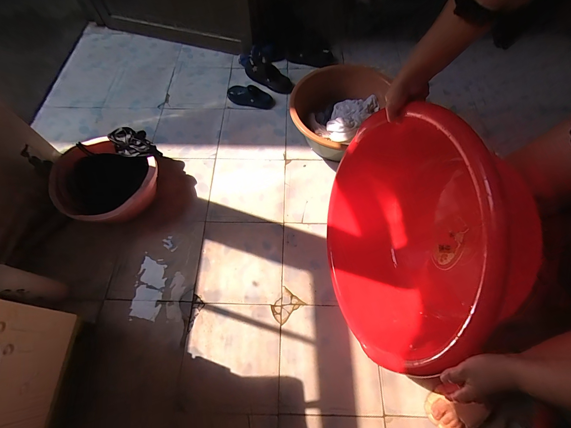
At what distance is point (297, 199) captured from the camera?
1.102m

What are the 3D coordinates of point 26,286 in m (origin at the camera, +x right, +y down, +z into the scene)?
(-0.753, 0.212, 0.786)

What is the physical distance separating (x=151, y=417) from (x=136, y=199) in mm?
650

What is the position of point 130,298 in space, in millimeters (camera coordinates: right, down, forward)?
(-535, 291, 935)

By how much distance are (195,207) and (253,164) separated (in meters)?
0.305

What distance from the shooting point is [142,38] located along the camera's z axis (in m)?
1.588

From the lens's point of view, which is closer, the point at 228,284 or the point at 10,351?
the point at 10,351

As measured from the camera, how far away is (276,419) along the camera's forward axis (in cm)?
78.1

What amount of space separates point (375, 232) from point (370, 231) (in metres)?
0.018

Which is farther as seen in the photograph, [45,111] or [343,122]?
[45,111]

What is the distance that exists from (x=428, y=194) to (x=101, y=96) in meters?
1.571

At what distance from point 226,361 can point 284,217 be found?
0.528m

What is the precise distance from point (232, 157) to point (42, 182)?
0.718 metres

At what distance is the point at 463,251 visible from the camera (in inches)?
25.95

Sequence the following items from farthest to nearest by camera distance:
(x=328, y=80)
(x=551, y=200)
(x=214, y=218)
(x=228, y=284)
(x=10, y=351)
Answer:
(x=328, y=80), (x=214, y=218), (x=228, y=284), (x=10, y=351), (x=551, y=200)

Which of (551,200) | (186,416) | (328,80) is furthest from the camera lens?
(328,80)

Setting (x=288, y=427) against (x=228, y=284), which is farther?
(x=228, y=284)

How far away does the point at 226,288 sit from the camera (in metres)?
0.945

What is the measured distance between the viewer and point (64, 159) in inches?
39.23

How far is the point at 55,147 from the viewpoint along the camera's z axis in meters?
1.175

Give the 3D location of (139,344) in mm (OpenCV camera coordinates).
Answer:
(-458, 408, 849)

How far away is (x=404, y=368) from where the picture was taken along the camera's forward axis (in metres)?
0.546

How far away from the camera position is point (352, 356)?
2.786 ft
